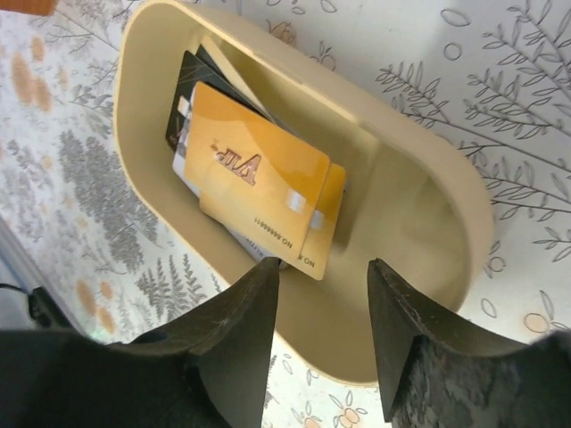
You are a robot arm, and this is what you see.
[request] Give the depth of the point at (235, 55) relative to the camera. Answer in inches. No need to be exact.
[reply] Approx. 7 inches
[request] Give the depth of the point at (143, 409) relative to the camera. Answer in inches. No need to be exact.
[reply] Approx. 2 inches
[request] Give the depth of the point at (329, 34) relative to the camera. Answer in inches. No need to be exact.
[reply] Approx. 7 inches
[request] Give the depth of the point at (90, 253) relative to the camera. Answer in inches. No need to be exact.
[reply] Approx. 15 inches
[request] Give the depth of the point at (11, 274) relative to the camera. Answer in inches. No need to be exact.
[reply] Approx. 22 inches
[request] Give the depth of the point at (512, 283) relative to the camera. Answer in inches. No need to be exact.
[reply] Approx. 6 inches
